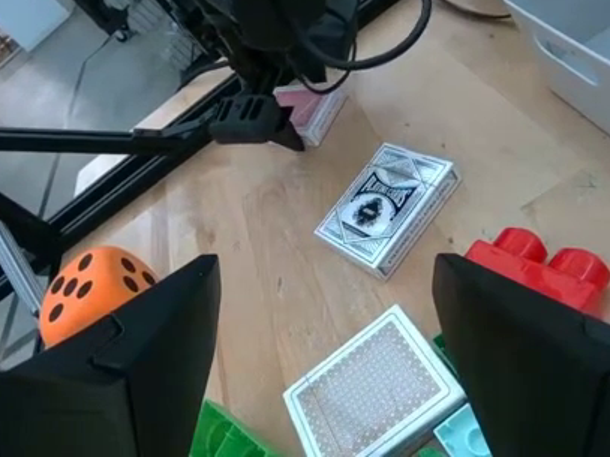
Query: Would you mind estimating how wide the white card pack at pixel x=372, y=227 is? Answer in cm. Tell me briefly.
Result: Measured across, the white card pack at pixel x=372, y=227 comes to 9.1 centimetres.
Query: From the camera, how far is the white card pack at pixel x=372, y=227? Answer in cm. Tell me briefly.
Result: Looking through the camera, the white card pack at pixel x=372, y=227 is about 33.2 centimetres away.
